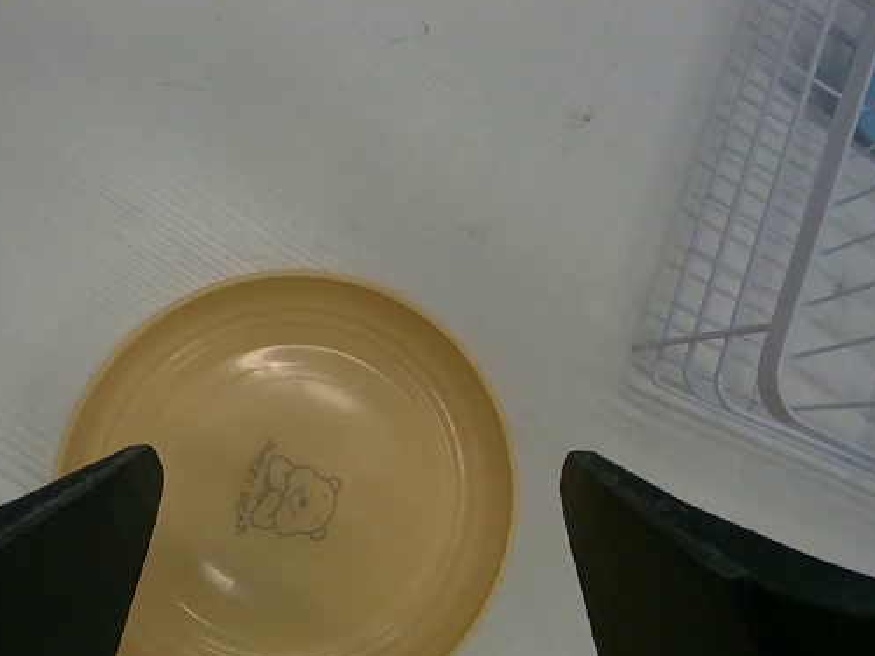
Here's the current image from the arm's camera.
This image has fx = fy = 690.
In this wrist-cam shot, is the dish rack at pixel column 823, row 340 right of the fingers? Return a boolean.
True

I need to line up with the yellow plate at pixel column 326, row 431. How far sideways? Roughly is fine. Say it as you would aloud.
Twenty-two millimetres to the left.

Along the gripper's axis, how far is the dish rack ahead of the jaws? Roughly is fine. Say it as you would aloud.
One hundred eighty-nine millimetres.

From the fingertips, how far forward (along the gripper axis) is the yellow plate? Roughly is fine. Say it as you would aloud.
One hundred millimetres.

